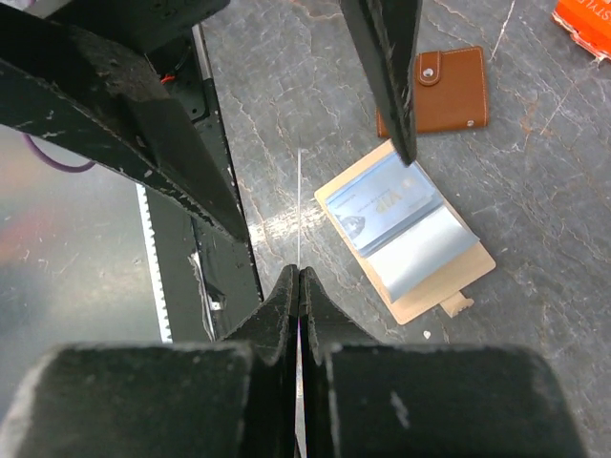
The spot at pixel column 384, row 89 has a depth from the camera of 11.1 cm.
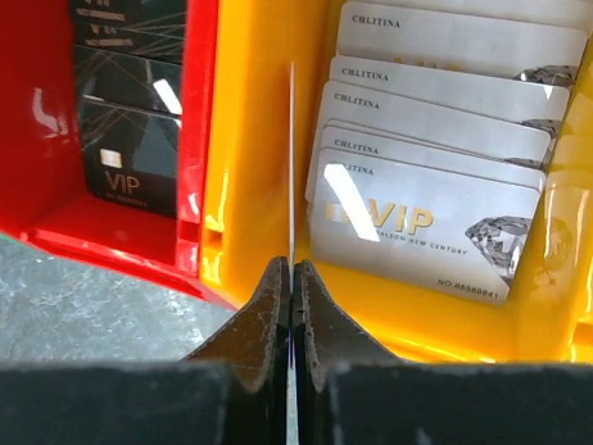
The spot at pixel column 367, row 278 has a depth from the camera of 21.4 cm.
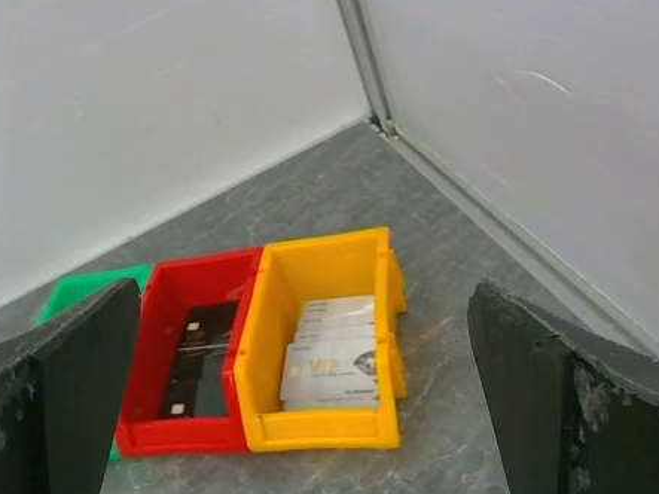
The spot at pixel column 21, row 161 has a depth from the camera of 69.8 cm.
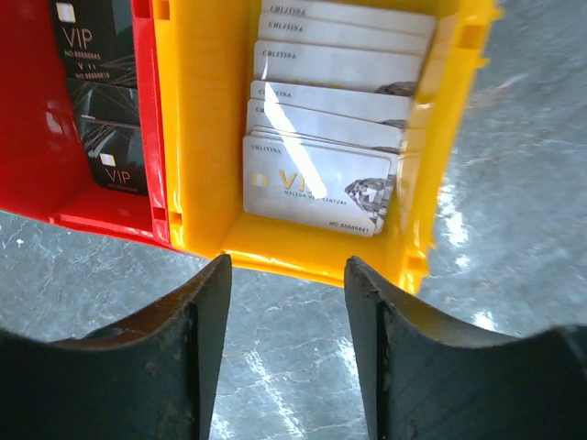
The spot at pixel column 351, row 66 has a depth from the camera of 18.3 cm.
